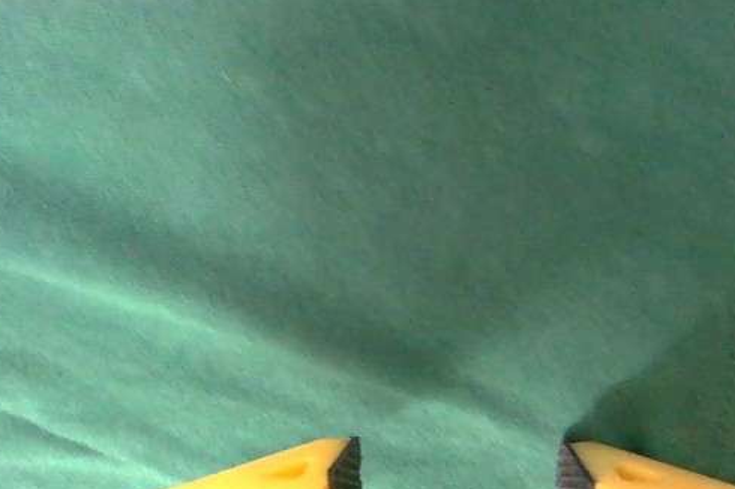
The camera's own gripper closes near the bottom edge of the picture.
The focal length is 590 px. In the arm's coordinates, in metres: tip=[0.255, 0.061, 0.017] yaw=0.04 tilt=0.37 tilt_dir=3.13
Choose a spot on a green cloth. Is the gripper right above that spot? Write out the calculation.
Green cloth: pixel (465, 191)
Going straight down, the gripper lands at: (473, 447)
Error right in the picture ~ -0.001 m
Error up in the picture ~ 0.045 m
Picture right, in the arm's axes = (cos(yaw), sin(yaw)) = (cos(0.04), sin(0.04)) = (0.999, 0.040)
Picture up, in the arm's axes = (-sin(yaw), cos(yaw)) = (-0.040, 0.999)
Move = error right * picture right + error up * picture up = -0.001 * (0.999, 0.040) + 0.045 * (-0.040, 0.999) = (-0.003, 0.045) m
New position = tip + move = (0.255, 0.061) + (-0.003, 0.045) = (0.252, 0.106) m
Distance to move = sqrt((-0.003)**2 + 0.045**2) = 0.045 m
Lined up (within 0.02 m)? 0.045 >= 0.02, so no
